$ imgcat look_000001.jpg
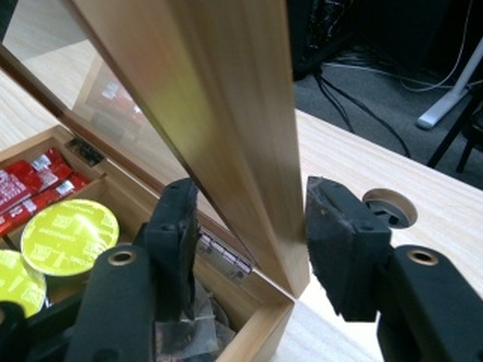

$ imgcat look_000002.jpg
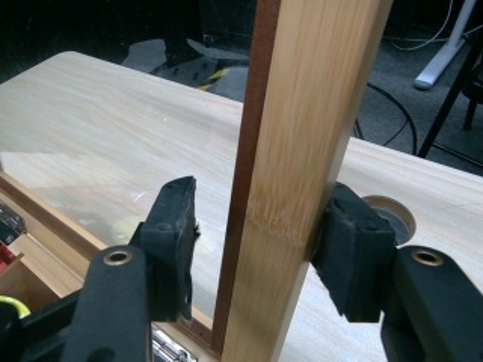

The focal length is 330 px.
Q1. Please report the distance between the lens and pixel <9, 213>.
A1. 7.9 in

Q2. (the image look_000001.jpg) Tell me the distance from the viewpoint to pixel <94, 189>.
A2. 8.6 in

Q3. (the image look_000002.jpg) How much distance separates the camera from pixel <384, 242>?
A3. 2.8 in

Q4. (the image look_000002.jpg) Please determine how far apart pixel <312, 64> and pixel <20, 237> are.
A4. 7.9 in

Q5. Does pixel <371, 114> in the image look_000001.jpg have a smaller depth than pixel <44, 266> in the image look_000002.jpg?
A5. No

